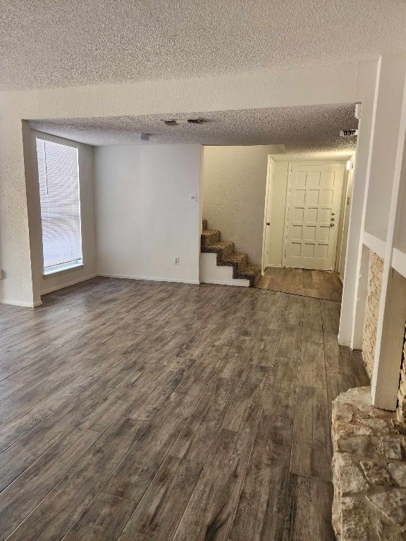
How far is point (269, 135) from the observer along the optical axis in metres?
4.38

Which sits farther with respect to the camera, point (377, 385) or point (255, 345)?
point (255, 345)

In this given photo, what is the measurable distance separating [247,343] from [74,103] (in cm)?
304

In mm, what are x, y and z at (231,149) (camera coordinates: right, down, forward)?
(488, -2067, 5945)

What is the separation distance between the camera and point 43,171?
4.67 m

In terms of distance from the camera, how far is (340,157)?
634 centimetres

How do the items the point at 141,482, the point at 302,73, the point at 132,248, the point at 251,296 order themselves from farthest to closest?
the point at 132,248
the point at 251,296
the point at 302,73
the point at 141,482

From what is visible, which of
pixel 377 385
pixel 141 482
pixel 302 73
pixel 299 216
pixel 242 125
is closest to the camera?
pixel 141 482

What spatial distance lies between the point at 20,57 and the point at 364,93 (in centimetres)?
282

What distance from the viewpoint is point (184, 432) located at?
198 centimetres

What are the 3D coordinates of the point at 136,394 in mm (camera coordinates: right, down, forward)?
(-456, 848, 2383)

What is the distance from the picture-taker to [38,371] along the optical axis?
267cm

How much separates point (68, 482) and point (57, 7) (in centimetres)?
258

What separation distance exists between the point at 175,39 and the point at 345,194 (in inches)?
195

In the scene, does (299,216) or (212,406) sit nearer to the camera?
(212,406)

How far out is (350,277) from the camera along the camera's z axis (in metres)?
3.23

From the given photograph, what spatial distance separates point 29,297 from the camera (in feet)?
14.0

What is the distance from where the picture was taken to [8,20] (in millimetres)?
2186

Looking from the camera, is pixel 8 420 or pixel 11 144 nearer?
pixel 8 420

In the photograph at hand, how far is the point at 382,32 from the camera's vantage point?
2.28 m

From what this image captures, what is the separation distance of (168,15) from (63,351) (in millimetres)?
2633

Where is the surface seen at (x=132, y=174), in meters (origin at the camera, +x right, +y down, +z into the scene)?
(-1.15, -1.57, 5.68)

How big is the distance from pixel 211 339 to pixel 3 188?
119 inches
